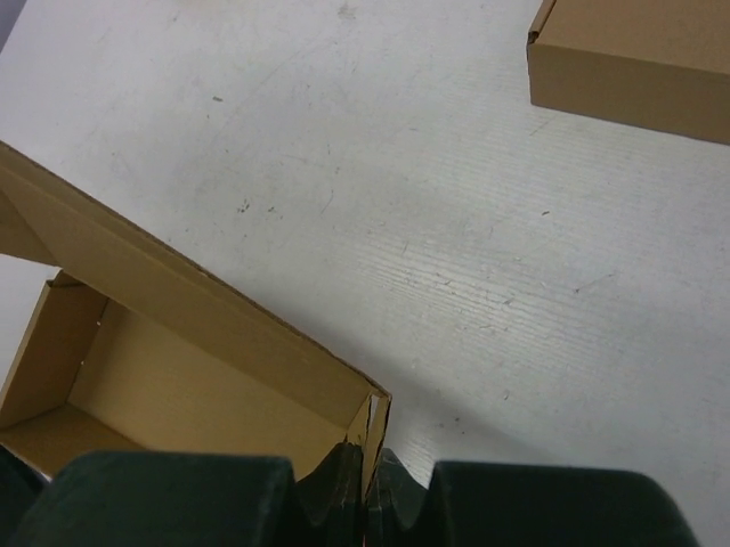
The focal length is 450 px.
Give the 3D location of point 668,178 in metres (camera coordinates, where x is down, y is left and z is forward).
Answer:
(-0.048, -0.158, 0.228)

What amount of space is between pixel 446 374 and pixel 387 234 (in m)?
0.093

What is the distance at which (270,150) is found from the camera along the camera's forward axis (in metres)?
0.340

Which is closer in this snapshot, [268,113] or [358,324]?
[358,324]

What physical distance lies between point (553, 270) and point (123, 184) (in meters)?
0.364

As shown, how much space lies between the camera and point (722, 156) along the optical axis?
22.1 centimetres

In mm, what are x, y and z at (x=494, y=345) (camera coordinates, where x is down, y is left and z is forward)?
(40, -72, 244)

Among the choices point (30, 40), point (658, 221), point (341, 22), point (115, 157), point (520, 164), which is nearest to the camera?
point (658, 221)

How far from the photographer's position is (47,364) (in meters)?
0.261

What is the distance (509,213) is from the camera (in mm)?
257

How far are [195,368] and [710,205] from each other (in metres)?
0.299

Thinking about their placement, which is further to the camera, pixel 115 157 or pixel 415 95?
pixel 115 157

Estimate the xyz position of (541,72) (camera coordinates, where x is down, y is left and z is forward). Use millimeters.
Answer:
(-107, -96, 239)

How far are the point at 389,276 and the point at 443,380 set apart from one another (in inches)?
2.74

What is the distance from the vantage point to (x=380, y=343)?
0.885 ft

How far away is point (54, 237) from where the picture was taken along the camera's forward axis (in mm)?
206

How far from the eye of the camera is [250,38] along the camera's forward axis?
1.240 feet

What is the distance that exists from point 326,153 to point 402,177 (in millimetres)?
63

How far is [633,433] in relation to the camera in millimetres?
210

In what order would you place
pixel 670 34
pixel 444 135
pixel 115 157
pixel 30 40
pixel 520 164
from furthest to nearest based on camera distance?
pixel 30 40 → pixel 115 157 → pixel 444 135 → pixel 520 164 → pixel 670 34

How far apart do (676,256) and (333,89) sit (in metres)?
0.244

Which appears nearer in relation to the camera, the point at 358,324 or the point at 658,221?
the point at 658,221

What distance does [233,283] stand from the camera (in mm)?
325
